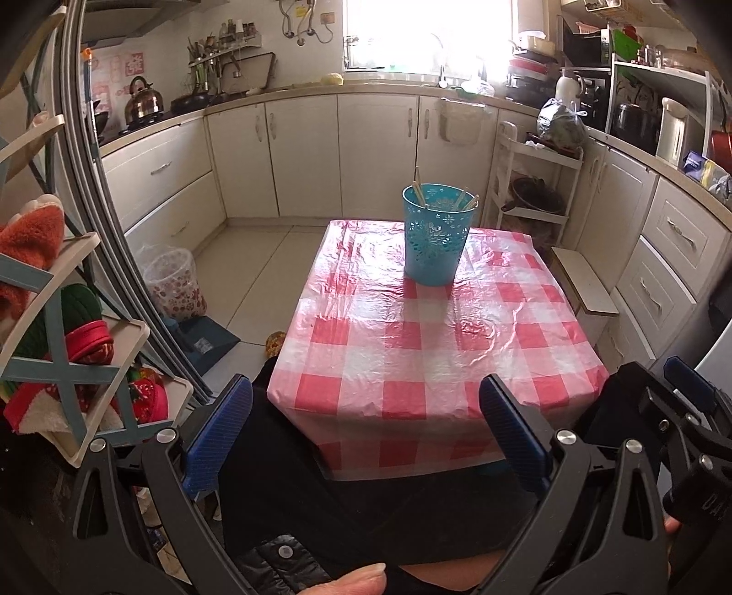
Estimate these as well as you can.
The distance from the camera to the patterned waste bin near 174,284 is 86.0 cm.
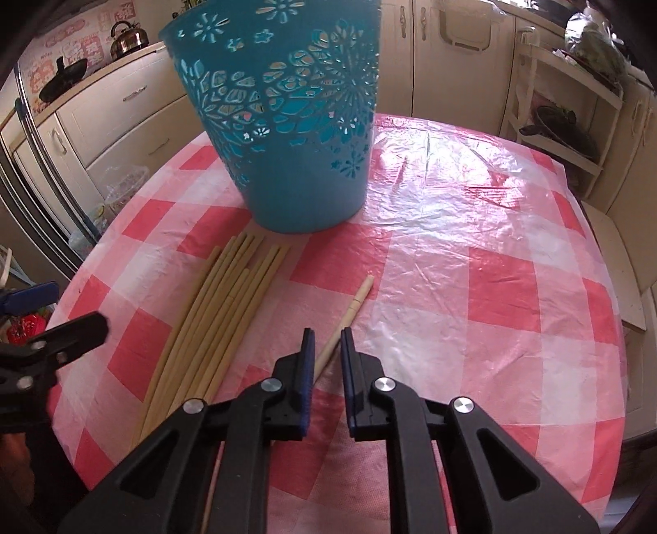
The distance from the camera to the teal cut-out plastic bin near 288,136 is 11.2 cm.
